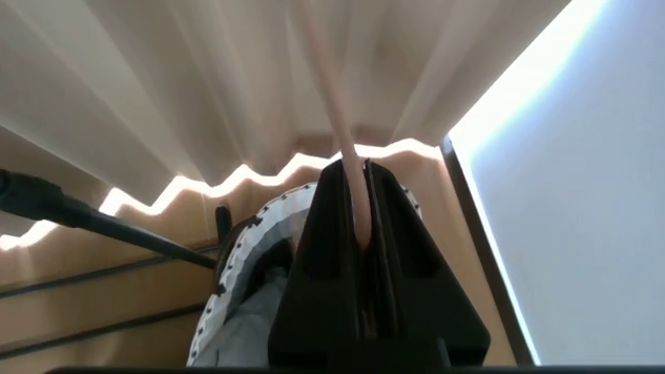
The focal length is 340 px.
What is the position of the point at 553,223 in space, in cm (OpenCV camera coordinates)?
(50.0, 8.2, 77.4)

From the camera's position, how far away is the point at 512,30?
643 millimetres

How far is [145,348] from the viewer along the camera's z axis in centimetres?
88.4

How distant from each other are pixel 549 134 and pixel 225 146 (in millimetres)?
779

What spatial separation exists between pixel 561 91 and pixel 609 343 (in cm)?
52.0

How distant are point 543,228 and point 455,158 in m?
0.386

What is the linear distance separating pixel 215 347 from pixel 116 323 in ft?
1.630

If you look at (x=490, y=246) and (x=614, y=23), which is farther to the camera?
(x=490, y=246)

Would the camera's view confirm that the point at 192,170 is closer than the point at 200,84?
No

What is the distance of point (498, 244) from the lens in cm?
97.8

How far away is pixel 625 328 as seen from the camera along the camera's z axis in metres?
0.657

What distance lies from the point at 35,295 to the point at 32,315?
5.0 cm

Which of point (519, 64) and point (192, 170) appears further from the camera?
point (192, 170)

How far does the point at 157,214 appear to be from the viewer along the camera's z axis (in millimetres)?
992

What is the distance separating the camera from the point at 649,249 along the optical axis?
583mm

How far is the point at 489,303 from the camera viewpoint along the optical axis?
40.46 inches

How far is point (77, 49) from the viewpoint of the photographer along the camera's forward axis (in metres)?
0.492

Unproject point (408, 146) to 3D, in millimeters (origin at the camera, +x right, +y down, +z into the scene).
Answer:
(254, -135, 1152)

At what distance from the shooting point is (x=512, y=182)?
2.870ft

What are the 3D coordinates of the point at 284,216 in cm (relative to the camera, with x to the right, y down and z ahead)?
(-9.7, 6.1, 69.5)

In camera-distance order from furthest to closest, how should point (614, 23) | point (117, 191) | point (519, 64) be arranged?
point (117, 191), point (519, 64), point (614, 23)

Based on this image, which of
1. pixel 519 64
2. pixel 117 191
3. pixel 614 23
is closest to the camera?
pixel 614 23

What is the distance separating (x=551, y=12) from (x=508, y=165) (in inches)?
14.90
